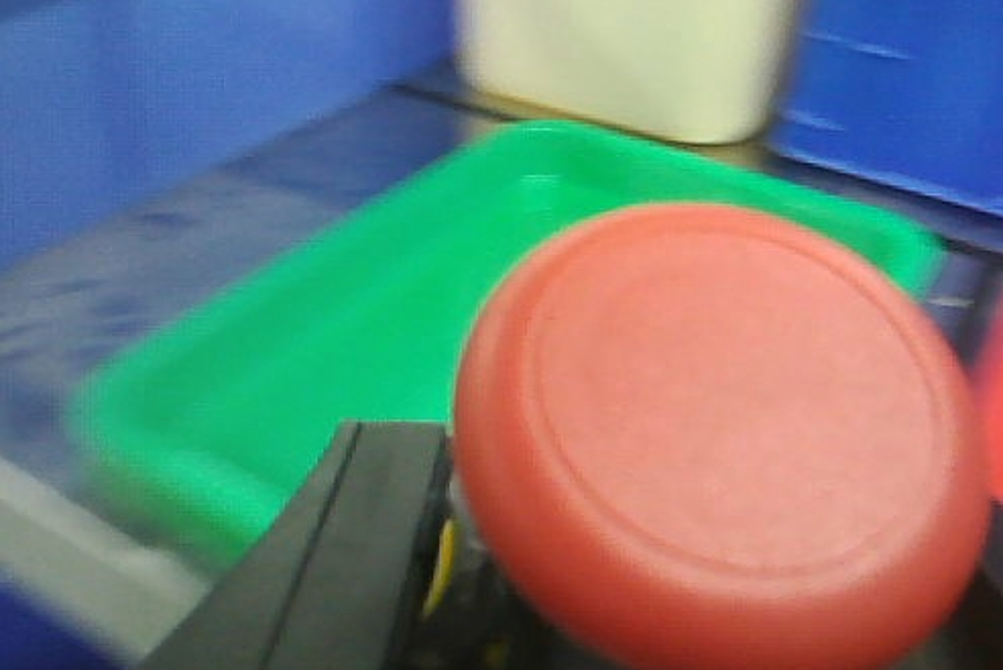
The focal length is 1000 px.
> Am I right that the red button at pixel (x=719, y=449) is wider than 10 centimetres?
no
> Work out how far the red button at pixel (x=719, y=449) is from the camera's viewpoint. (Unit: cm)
7.9
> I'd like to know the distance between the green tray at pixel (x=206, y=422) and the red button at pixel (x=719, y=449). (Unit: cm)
36.3
